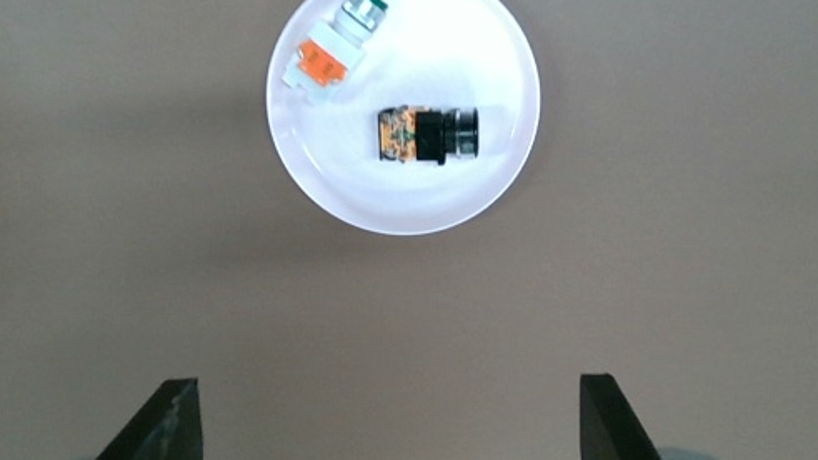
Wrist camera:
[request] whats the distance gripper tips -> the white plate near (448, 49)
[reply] Distance from the claw tips to the white plate is estimated at 30.5 cm.
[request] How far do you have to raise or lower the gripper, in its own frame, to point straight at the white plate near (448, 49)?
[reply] For the arm to point straight at the white plate near (448, 49), its up/down shift in the end effector's frame is 9.7 cm up.
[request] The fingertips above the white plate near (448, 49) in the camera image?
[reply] No.
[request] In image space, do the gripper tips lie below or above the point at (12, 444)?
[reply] In the photo, the gripper tips are above the point at (12, 444).
